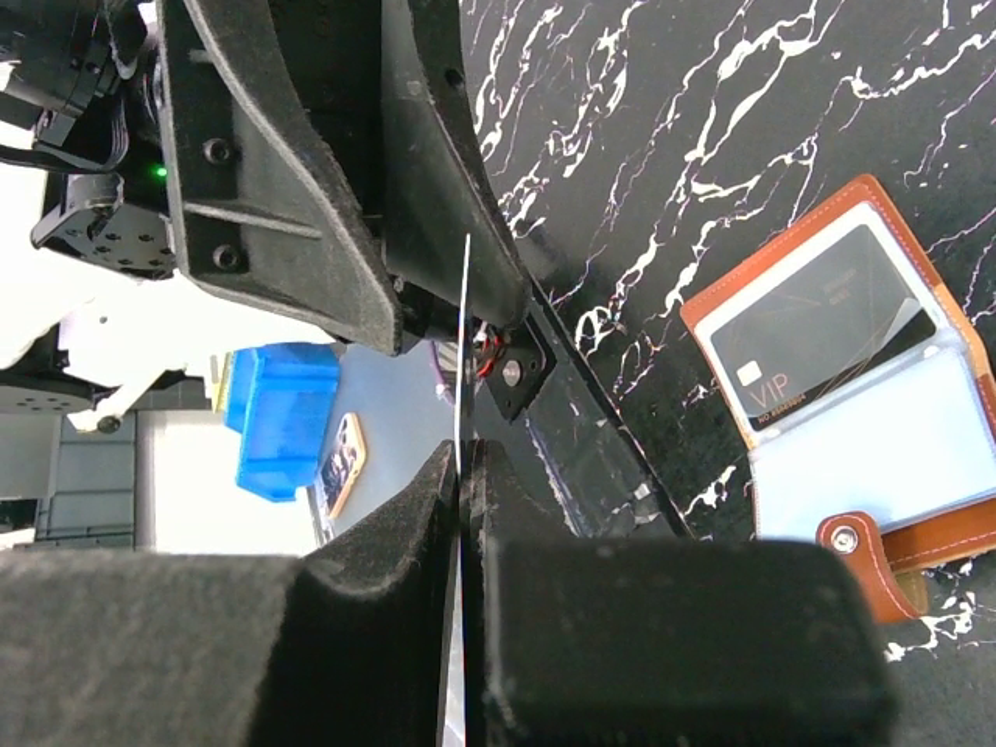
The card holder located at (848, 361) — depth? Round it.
25 cm
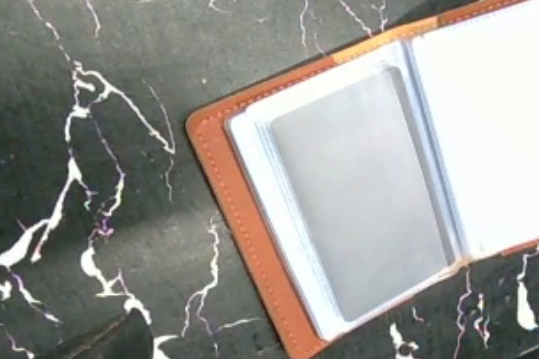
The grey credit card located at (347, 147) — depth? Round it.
25 cm
